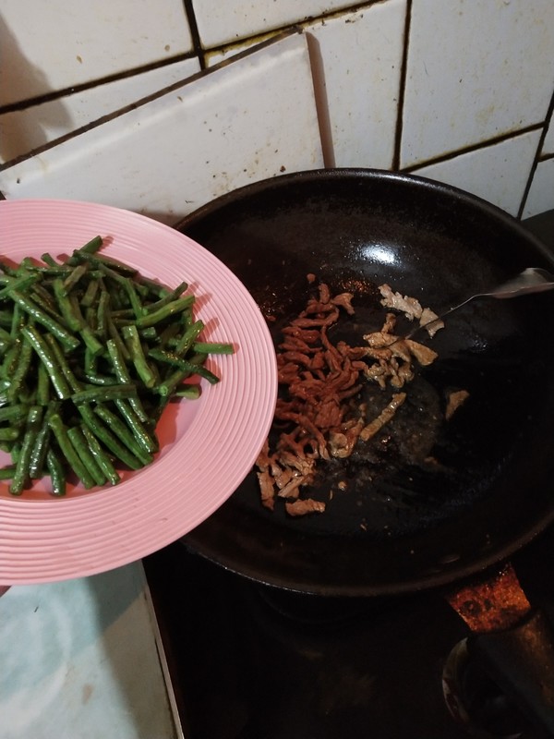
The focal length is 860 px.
Say the depth of the green bean at column 26, row 451. Report lengths in meters.
Answer:
0.471
Before I go further, how long is the green bean at column 26, row 451? Report lengths in meters.
Answer:
0.050
